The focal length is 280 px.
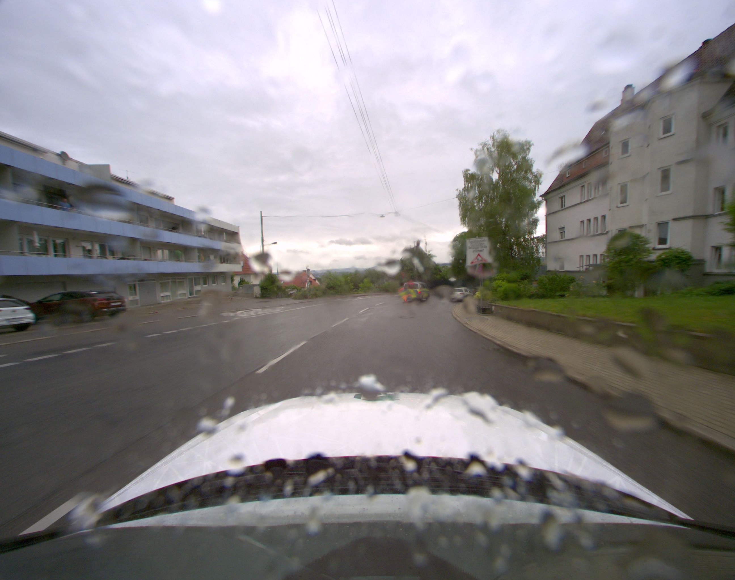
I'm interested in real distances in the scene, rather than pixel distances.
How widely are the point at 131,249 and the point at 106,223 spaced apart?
10.9ft

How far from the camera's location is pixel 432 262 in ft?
160

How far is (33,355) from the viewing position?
675cm

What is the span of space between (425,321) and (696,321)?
347 inches

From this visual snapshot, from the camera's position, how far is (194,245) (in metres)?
29.2

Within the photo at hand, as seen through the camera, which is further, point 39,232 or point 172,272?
point 172,272

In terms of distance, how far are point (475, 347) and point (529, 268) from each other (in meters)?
26.8

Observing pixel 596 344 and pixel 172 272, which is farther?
pixel 172 272

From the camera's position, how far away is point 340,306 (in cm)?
2198

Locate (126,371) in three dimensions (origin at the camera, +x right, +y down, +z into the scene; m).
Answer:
(-4.69, 1.57, 5.23)

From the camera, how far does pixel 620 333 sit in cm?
568

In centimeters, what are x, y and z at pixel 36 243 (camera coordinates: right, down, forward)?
(-1855, -248, 1518)

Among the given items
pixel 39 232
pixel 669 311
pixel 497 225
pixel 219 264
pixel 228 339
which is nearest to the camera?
pixel 669 311

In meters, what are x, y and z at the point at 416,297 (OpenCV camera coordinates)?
(4.24, 0.89, 26.64)

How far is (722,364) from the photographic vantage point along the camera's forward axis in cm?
403

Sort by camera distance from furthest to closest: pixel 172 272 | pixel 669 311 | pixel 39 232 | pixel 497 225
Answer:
pixel 497 225 > pixel 172 272 > pixel 39 232 > pixel 669 311

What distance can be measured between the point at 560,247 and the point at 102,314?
115 ft

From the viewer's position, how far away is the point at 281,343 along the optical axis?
7822 mm

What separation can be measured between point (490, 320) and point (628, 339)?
6.05m

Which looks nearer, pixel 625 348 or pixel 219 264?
pixel 625 348

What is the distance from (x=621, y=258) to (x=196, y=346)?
14.0m

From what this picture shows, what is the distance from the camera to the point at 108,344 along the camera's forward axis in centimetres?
795

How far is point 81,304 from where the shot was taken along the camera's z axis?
1365cm
